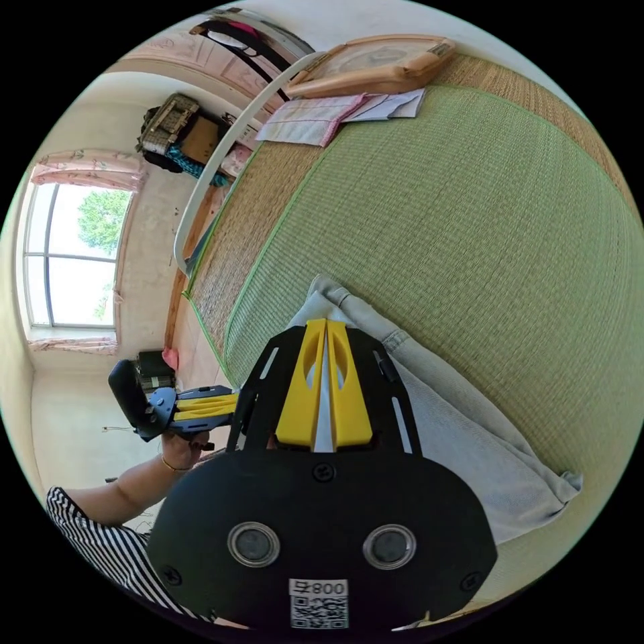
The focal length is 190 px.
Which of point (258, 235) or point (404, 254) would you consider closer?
point (404, 254)

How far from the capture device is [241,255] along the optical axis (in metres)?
0.304

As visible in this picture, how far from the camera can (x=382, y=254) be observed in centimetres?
17.2

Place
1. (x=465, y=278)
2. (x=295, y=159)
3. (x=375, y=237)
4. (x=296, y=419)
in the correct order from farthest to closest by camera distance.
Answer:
(x=295, y=159)
(x=375, y=237)
(x=465, y=278)
(x=296, y=419)

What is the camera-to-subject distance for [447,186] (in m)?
0.131

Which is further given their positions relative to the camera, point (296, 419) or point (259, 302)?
point (259, 302)

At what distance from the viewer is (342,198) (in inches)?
7.75

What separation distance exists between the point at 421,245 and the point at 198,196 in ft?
1.656

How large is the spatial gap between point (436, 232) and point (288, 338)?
0.161 meters

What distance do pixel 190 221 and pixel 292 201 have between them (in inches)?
12.76

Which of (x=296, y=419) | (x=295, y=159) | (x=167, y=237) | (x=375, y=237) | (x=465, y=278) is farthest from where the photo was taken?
(x=167, y=237)

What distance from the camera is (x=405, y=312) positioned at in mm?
160

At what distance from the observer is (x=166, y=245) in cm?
153.9

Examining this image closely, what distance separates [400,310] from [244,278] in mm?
250

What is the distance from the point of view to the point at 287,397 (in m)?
0.072

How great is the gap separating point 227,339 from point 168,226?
7.160ft

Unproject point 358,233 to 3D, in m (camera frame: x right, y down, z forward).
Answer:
(0.037, -0.101, 0.187)

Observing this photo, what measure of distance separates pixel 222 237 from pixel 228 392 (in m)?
0.323

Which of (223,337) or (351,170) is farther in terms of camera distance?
(223,337)

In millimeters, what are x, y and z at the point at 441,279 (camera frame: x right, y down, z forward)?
(104, -42, 143)

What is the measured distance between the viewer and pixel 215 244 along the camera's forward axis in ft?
1.190

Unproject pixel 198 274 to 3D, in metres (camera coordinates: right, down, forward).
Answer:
(-0.319, -0.133, 0.402)

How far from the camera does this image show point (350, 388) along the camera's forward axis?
0.251 ft
